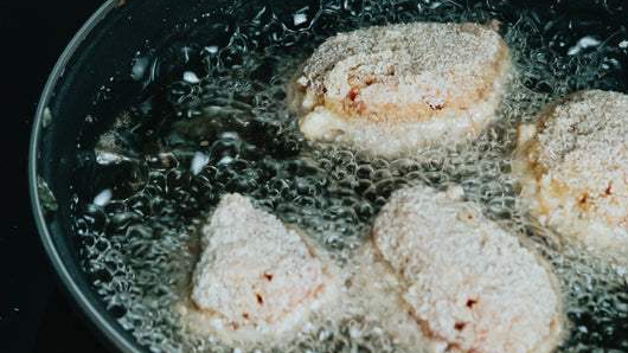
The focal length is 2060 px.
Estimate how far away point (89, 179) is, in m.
0.652
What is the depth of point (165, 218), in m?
0.645
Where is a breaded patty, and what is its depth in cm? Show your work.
Location: (402, 85)
Edges: (288, 100), (507, 68)
Size in pixels = sqrt((507 - 288)^2 + (100 - 68)^2) = 221 px
True size ≈ 7.3 cm
Distance from the camera = focal length * true size / size in pixels = 2060 * 7.3 / 221 = 68.0 cm
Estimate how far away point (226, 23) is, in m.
0.704
